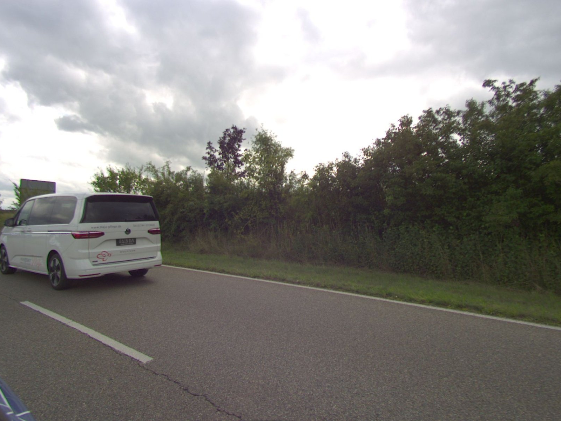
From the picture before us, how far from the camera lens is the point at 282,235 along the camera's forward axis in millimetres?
11858

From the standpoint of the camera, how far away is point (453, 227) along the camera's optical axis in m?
8.67

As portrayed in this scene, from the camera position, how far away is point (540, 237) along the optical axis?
26.5 ft

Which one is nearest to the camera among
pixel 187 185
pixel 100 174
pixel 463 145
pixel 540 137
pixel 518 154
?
pixel 540 137

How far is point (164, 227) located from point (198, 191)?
815 cm

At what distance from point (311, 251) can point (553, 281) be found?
558cm

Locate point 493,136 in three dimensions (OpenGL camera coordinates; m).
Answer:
(5.34, 1.81, -8.93)

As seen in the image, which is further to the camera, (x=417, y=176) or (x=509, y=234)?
(x=417, y=176)

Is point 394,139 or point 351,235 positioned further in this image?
point 351,235

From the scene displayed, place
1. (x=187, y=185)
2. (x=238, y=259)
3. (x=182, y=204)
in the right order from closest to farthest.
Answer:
(x=182, y=204) < (x=238, y=259) < (x=187, y=185)

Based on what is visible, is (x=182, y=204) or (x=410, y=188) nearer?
(x=182, y=204)

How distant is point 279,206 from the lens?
40.1 ft

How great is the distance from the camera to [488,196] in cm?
880

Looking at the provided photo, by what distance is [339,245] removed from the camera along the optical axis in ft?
31.6

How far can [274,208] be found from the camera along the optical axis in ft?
42.4

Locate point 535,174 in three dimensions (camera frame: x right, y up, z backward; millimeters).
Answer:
(5544, 751, -7754)

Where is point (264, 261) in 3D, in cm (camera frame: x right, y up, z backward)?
(-52, -154, -1093)

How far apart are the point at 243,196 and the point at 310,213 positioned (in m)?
2.87

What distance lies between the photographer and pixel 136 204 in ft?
19.7

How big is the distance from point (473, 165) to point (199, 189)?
10.2 m

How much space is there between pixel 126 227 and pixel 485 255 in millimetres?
7512

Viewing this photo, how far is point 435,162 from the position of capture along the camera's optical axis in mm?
8440

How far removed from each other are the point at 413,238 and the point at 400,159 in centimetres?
224
